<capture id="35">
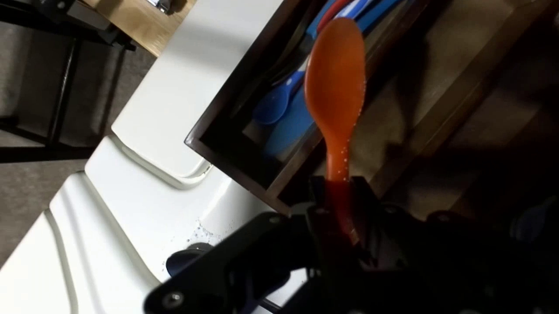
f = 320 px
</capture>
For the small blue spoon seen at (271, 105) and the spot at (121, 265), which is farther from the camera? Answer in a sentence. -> When the small blue spoon seen at (271, 105) and the spot at (121, 265) are compared by camera distance, the farther is the spot at (121, 265).
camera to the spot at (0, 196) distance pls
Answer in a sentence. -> In this image, the depth of the spot at (0, 196) is roughly 1.247 meters.
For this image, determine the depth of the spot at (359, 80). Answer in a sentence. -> The camera sees the spot at (359, 80) at a depth of 0.155 meters.
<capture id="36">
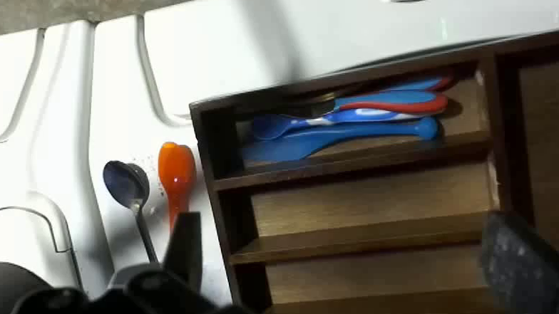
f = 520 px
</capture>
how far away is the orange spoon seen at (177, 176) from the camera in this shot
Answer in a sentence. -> The camera is separated from the orange spoon seen at (177, 176) by 0.491 meters.
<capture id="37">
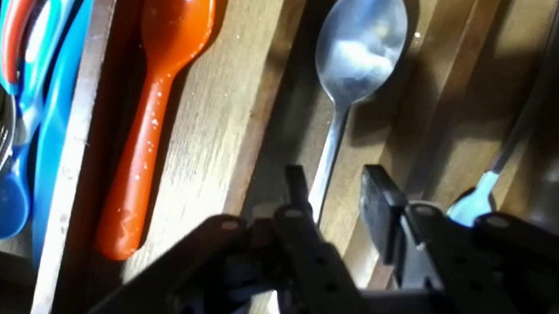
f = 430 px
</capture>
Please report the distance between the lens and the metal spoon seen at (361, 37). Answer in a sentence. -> The depth of the metal spoon seen at (361, 37) is 0.199 meters.
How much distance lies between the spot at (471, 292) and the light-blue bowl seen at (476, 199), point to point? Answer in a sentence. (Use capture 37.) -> The straight-line distance between the spot at (471, 292) and the light-blue bowl seen at (476, 199) is 0.155 meters.
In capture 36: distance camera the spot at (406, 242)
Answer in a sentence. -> Along the camera's viewing axis, the spot at (406, 242) is 0.445 meters out.
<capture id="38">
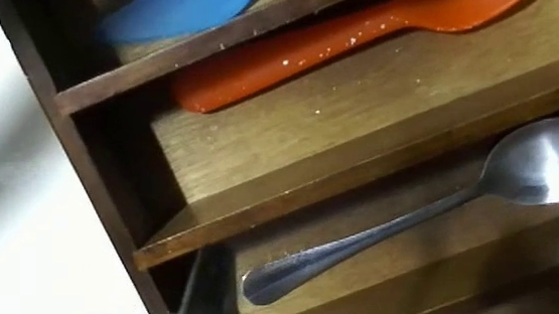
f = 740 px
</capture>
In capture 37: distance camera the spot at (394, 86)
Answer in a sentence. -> The photo places the spot at (394, 86) at a depth of 0.220 meters.
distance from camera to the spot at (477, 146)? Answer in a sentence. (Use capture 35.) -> Looking through the camera, the spot at (477, 146) is about 0.271 meters away.
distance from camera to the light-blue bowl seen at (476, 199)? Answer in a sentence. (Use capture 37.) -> The light-blue bowl seen at (476, 199) appears at a camera distance of 0.231 meters.
